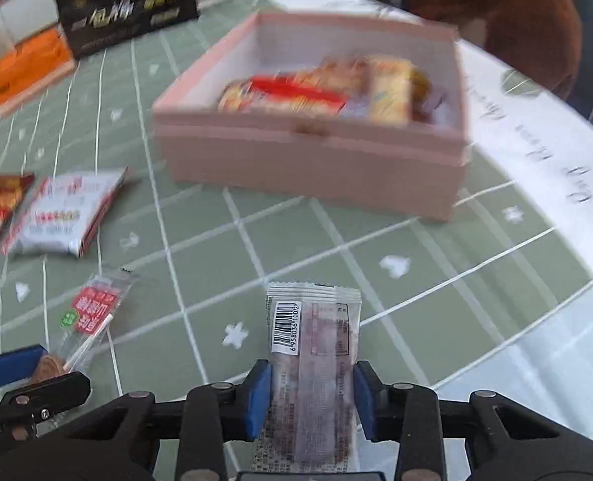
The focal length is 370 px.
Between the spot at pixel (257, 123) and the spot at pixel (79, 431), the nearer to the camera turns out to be the spot at pixel (79, 431).
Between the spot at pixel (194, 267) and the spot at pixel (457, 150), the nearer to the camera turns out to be the spot at pixel (457, 150).
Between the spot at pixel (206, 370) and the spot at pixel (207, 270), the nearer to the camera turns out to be the spot at pixel (206, 370).
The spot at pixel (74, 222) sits 24 centimeters from the camera.
